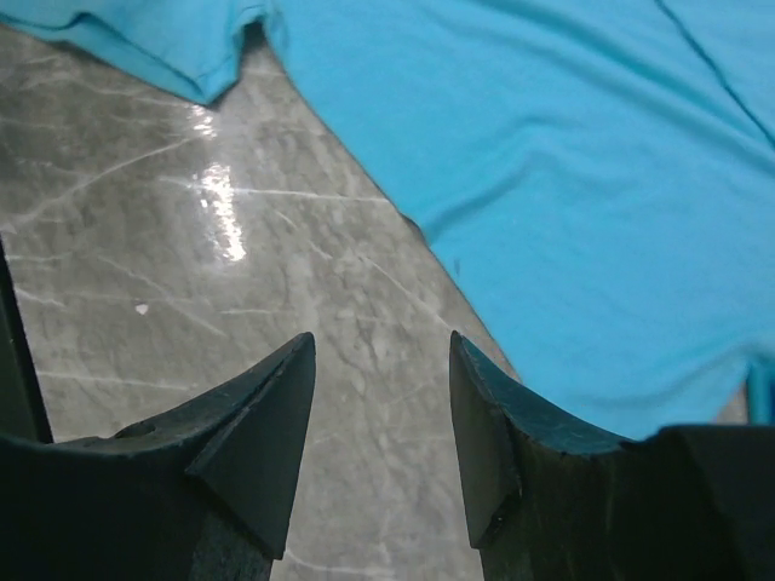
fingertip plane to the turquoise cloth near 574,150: 18.2 centimetres
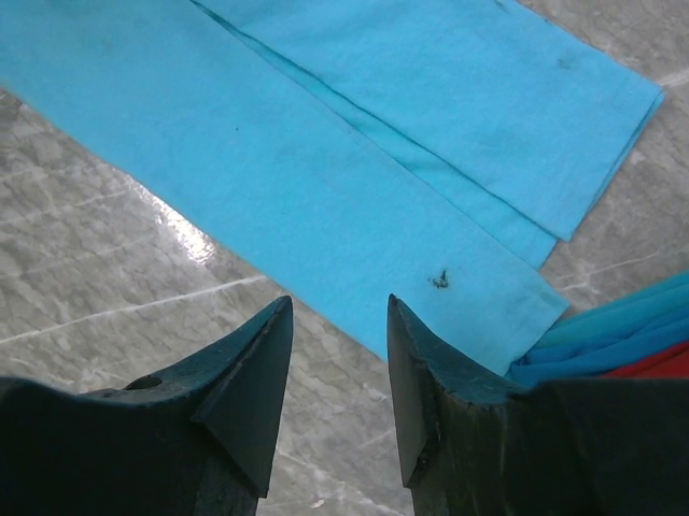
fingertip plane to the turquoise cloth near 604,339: 3.7 centimetres
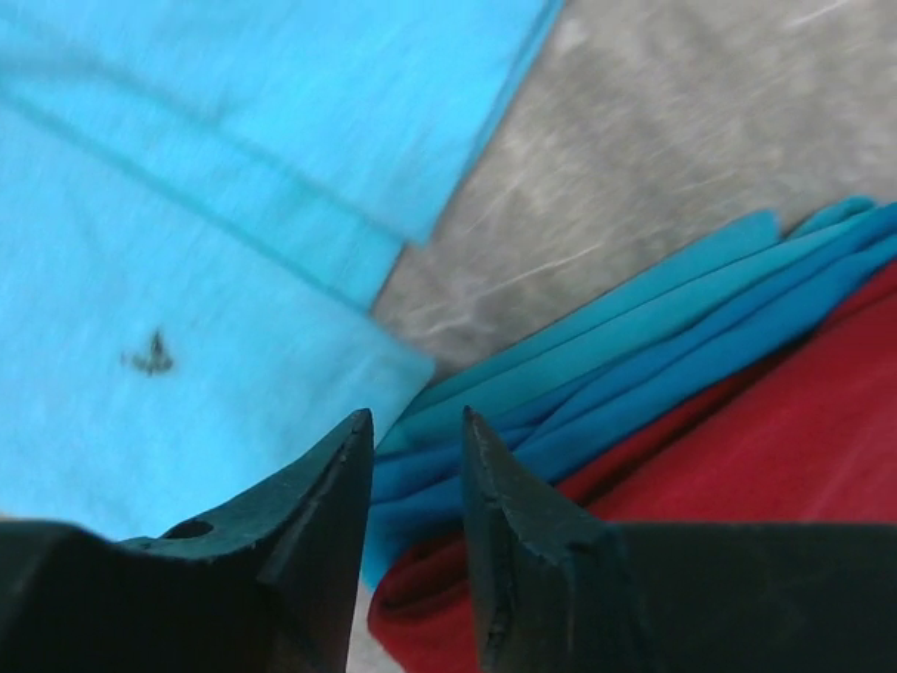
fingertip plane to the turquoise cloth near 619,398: 1.5 centimetres
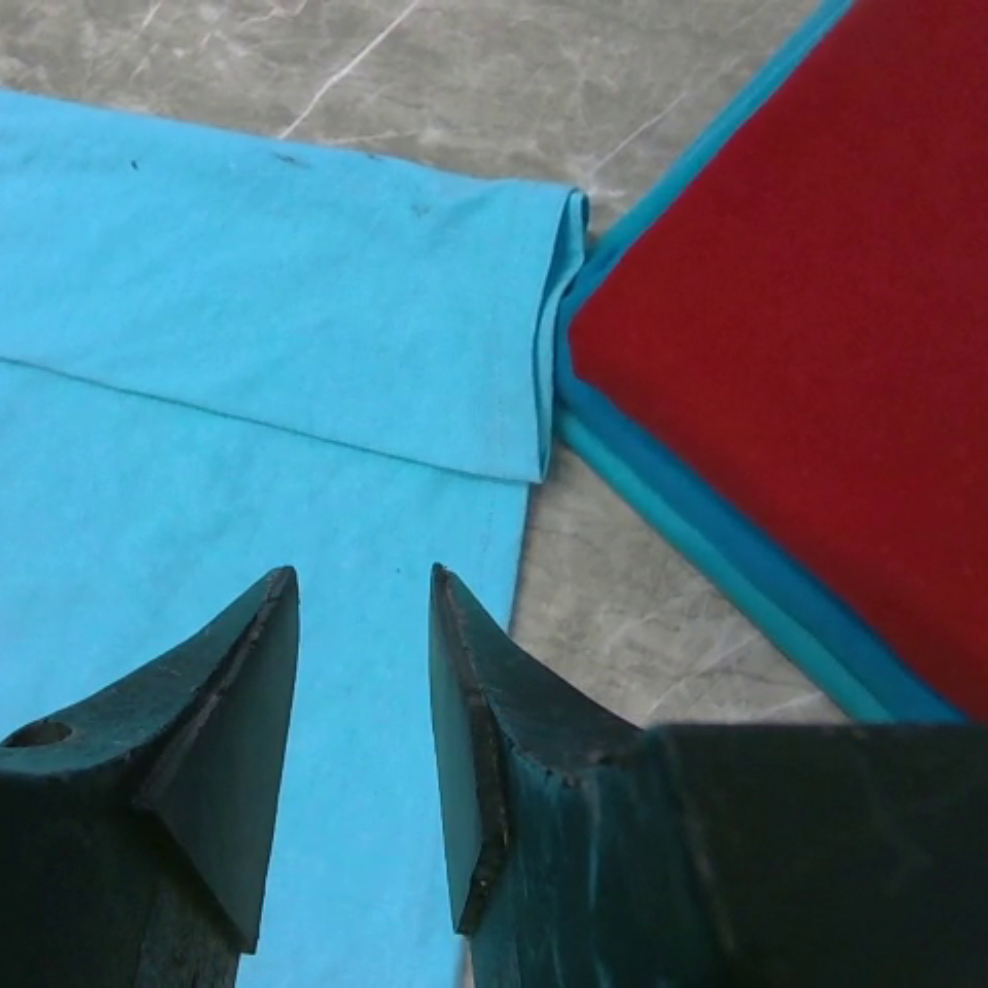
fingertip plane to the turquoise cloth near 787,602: 4.6 centimetres
